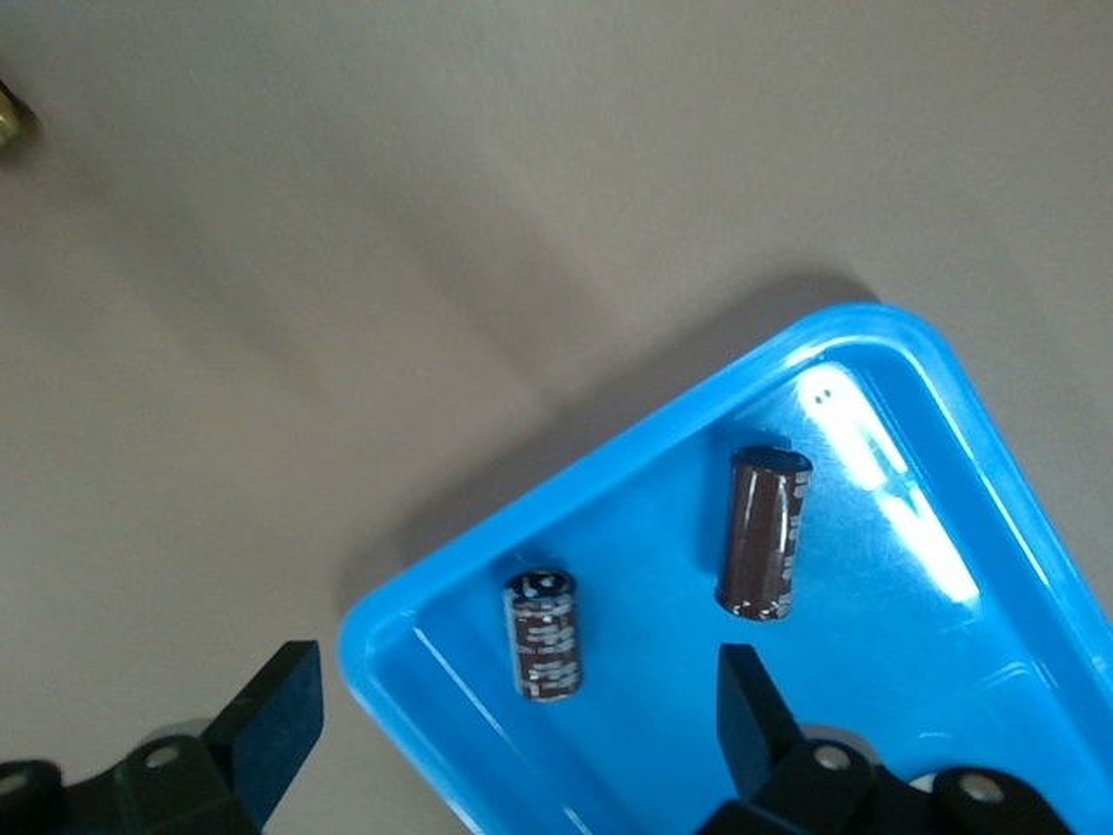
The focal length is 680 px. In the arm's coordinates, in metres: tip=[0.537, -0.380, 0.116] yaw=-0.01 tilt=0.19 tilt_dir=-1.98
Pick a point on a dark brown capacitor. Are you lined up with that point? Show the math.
Dark brown capacitor: pixel (771, 477)
Spot straight below the gripper: (551, 532)
Error right in the picture ≈ 0.078 m
Error up in the picture ≈ 0.021 m
Picture right, in the arm's axes = (cos(yaw), sin(yaw)) = (cos(-0.01), sin(-0.01)) = (1.000, -0.010)
Picture up, in the arm's axes = (-sin(yaw), cos(yaw)) = (0.010, 1.000)
Move = error right · picture right + error up · picture up = 0.078 · (1.000, -0.010) + 0.021 · (0.010, 1.000) = (0.078, 0.020) m
Target = tip + move = (0.537, -0.380) + (0.078, 0.020) = (0.615, -0.360) m
Length of the move = √(0.078² + 0.020²) = 0.081 m
Lined up (within 0.02 m)? 0.081 ≥ 0.02, so no
